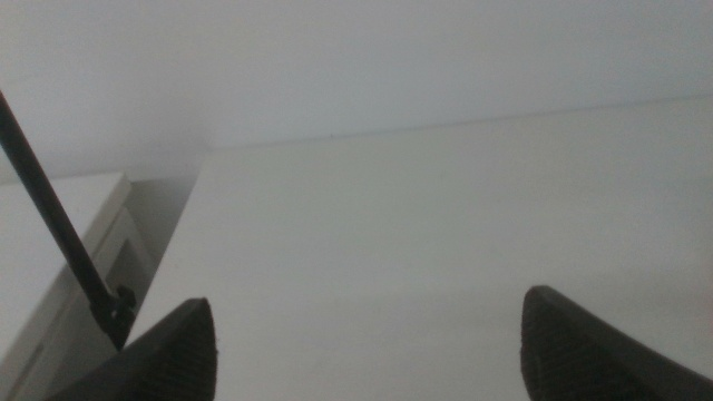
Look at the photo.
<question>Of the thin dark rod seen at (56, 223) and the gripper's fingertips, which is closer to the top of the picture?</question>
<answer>The thin dark rod seen at (56, 223) is closer to the top edge than the gripper's fingertips.</answer>
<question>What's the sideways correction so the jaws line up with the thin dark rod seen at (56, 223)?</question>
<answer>11.0 inches to the left, approximately.</answer>
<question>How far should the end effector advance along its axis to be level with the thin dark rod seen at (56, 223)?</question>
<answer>13.0 inches along the approach axis.</answer>
